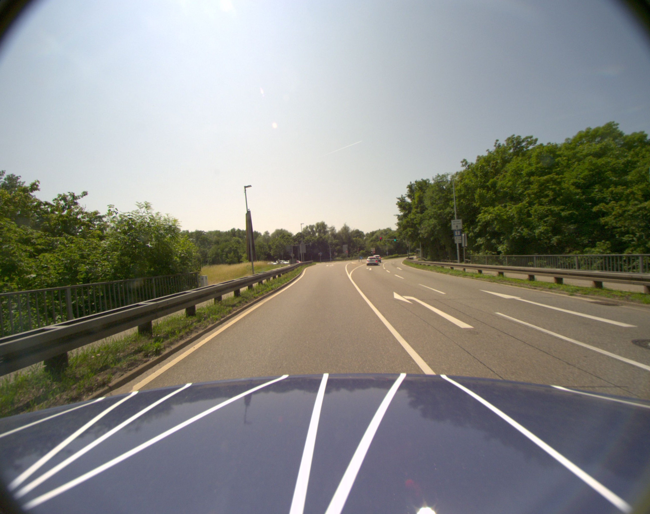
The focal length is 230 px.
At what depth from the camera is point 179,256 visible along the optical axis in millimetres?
9692

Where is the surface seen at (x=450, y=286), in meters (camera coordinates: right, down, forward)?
(6.40, 1.38, 11.78)

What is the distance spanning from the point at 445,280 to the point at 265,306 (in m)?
11.3

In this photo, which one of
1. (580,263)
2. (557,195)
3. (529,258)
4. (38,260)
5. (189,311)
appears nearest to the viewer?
(189,311)

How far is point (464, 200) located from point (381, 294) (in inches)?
717

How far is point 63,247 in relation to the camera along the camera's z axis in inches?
294

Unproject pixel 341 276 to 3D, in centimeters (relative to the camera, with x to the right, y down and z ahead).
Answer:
(128, 144, 1912)

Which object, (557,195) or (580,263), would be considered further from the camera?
(557,195)

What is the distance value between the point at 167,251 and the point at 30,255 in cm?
420

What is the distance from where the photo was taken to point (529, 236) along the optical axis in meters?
14.4

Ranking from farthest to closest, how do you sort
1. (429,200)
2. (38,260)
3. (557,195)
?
(429,200), (557,195), (38,260)

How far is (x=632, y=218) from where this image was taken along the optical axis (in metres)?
10.5

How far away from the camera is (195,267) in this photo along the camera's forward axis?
1098cm

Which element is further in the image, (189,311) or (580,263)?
(580,263)

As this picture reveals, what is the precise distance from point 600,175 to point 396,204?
24.8m

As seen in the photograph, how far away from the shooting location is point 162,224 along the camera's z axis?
8.81m

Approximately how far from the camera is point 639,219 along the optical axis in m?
10.9

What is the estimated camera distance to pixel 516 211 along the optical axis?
14989 millimetres

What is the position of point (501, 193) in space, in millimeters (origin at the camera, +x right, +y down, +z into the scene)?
(15966, -5952, 20768)

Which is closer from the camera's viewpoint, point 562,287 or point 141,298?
point 141,298

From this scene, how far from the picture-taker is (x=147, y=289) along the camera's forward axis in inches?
303

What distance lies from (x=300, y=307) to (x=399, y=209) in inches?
1456

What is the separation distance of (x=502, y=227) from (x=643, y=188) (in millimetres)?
6389
